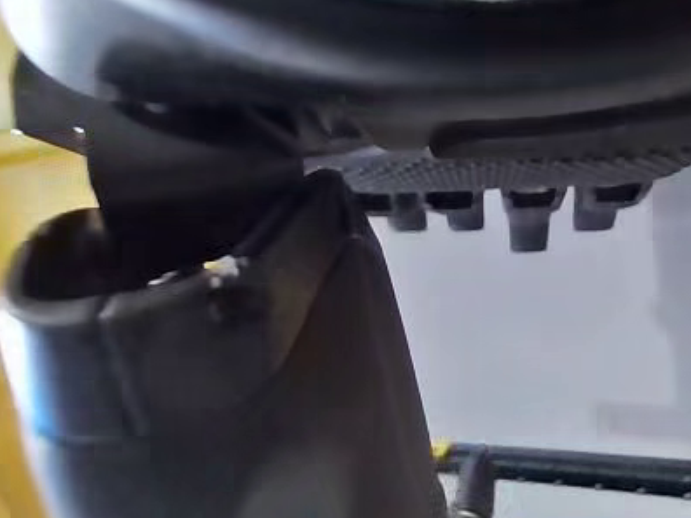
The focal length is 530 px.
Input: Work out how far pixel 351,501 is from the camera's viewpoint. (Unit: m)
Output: Pixel 351,501 sits about 0.066 metres away.
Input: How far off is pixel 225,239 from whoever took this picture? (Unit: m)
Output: 0.068 metres from the camera.
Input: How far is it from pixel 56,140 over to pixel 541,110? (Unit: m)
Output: Estimated: 0.059 metres.
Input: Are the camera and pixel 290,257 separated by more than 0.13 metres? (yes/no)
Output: No.
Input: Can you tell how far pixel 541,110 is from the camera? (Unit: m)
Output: 0.060 metres, roughly.
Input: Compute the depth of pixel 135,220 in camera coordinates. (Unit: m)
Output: 0.069 metres from the camera.
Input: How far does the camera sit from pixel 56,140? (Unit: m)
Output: Approximately 0.072 metres.
